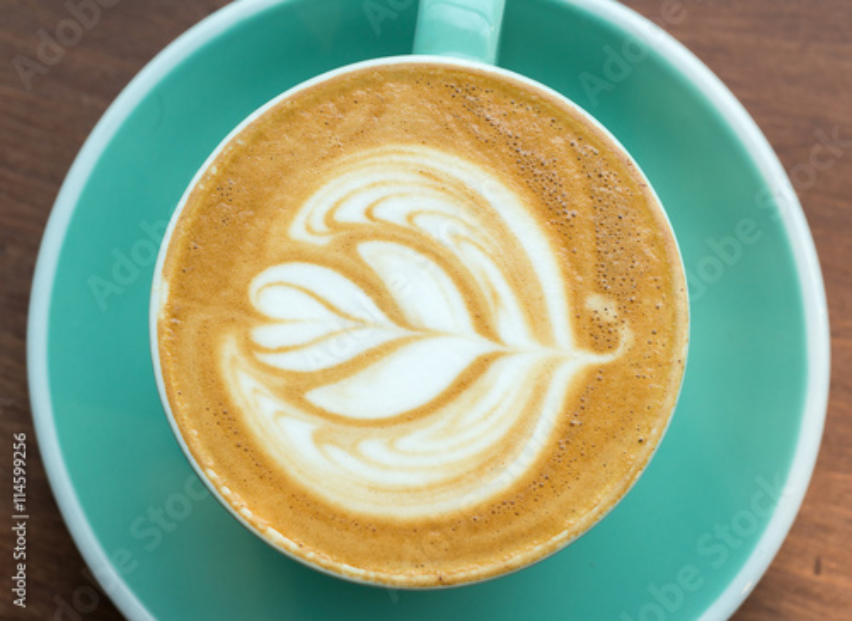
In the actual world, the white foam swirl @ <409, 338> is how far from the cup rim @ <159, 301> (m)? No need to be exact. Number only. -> 0.05
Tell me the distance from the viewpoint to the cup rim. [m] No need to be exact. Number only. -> 0.23
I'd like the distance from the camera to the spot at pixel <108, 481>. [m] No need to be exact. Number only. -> 0.25
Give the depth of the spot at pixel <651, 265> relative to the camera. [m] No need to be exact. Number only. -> 0.23
